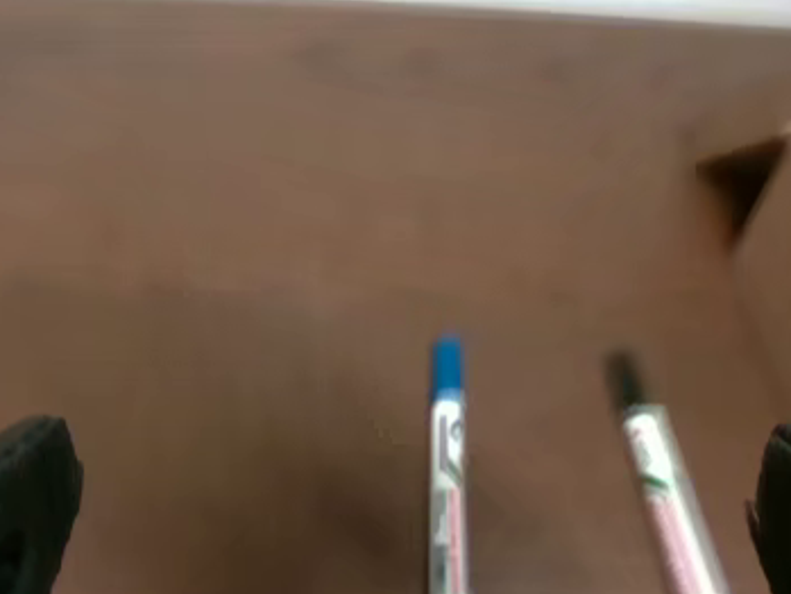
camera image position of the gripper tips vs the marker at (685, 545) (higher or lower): higher
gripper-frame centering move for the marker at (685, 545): right by 12.5 cm, down by 21.5 cm
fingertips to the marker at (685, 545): 29.5 cm
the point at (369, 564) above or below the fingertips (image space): below
